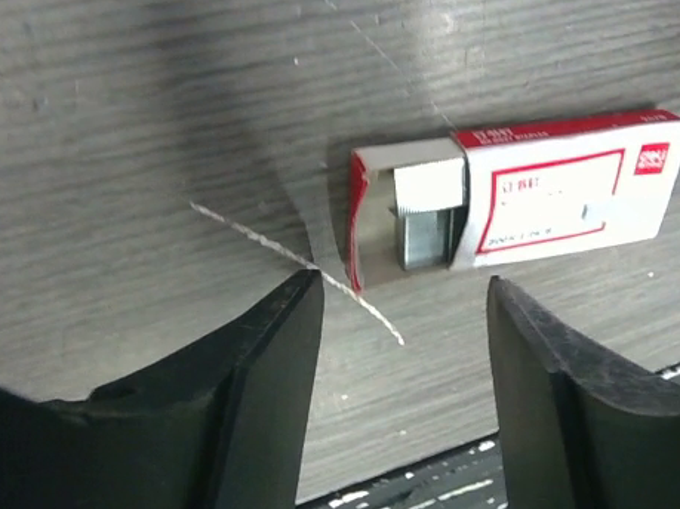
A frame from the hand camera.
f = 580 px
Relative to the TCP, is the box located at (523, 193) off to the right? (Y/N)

Y

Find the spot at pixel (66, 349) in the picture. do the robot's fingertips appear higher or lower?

higher

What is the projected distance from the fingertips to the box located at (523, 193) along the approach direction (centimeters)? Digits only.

1.6

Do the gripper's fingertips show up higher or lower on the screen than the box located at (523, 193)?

lower

